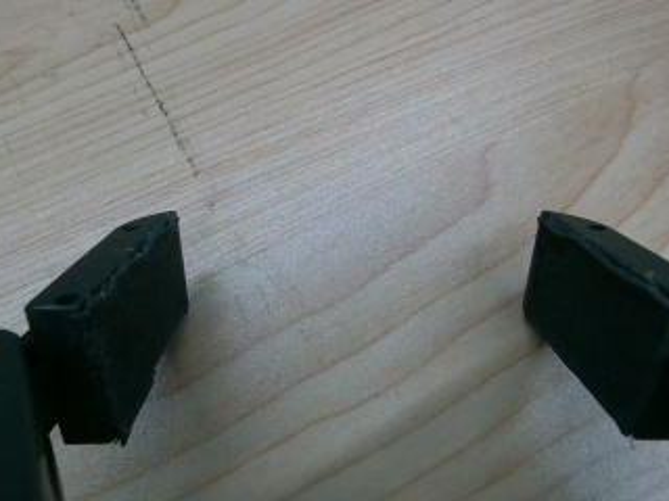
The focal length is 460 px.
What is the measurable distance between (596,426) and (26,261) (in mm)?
130

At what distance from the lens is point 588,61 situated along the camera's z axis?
0.136 metres

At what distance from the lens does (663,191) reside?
0.386ft

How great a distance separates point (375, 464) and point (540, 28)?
0.135 metres

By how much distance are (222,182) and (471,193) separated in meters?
0.063

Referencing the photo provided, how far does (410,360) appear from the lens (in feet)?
0.319

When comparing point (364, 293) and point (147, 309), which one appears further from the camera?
point (364, 293)

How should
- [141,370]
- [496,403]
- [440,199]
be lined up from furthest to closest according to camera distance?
[440,199] → [496,403] → [141,370]

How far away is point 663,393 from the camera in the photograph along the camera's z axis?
0.065 m

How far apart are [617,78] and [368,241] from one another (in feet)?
0.304

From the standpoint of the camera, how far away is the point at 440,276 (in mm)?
105

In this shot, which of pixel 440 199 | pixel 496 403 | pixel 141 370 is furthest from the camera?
pixel 440 199

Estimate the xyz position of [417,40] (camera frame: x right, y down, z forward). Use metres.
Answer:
(0.025, -0.063, 0.137)

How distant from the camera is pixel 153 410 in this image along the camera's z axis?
0.091 metres

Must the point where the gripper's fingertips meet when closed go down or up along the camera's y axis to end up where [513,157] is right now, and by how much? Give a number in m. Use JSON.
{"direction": "up", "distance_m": 0.027}

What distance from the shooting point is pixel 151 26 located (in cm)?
13.6

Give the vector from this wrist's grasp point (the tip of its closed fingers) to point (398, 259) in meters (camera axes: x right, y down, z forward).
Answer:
(0.007, 0.000, -0.005)

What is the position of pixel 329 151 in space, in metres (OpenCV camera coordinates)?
(-0.001, -0.026, 0.119)

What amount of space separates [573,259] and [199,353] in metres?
0.075

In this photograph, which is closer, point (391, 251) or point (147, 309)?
point (147, 309)

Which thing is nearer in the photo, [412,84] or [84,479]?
[84,479]

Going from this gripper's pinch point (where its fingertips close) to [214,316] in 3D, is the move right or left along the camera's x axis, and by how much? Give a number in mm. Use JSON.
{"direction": "left", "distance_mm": 34}

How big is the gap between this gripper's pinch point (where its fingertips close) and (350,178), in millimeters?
21

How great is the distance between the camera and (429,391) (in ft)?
0.310

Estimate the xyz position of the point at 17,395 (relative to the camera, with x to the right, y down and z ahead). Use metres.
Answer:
(-0.037, 0.017, 0.052)

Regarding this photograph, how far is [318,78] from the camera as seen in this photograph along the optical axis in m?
0.130

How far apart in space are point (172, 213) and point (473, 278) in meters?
0.067
